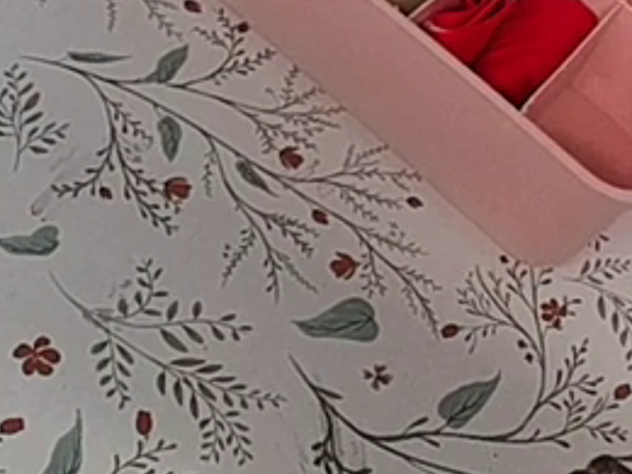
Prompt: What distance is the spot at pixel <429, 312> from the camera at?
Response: Around 34.6 centimetres.

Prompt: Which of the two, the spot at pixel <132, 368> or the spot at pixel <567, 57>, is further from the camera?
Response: The spot at pixel <567, 57> is farther.

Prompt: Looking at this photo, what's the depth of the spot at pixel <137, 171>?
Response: Somewhere near 34.8 centimetres.

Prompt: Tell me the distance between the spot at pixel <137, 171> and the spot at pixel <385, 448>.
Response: Around 15.5 centimetres, point to point.

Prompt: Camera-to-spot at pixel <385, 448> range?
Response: Around 31.6 centimetres.

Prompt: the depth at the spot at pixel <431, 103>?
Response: Its depth is about 32.6 centimetres.

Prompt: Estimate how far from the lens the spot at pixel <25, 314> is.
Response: Approximately 30.9 centimetres.

